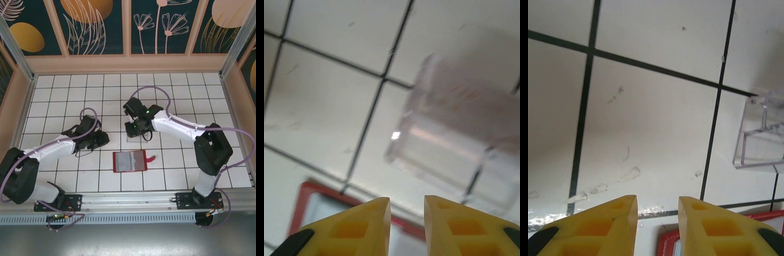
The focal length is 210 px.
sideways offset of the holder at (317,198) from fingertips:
3.2 inches to the left
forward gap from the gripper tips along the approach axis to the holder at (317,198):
3.0 inches
